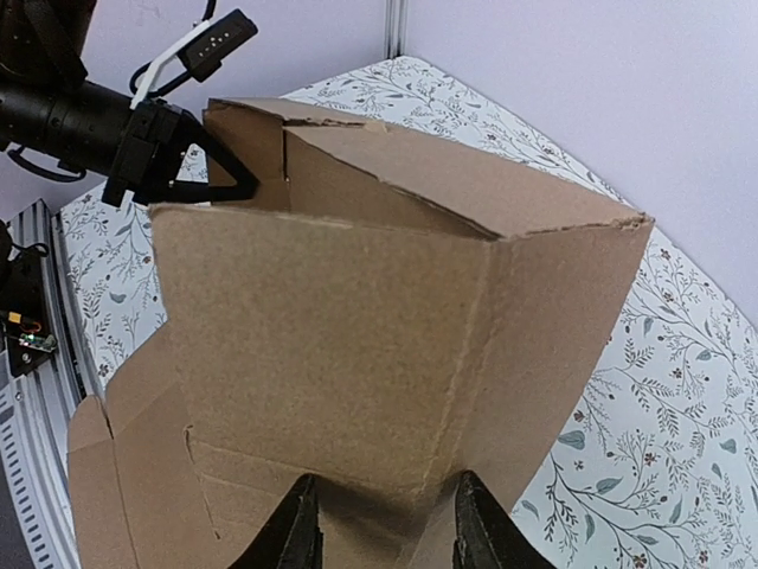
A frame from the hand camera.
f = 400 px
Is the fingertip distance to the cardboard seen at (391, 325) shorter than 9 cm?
yes

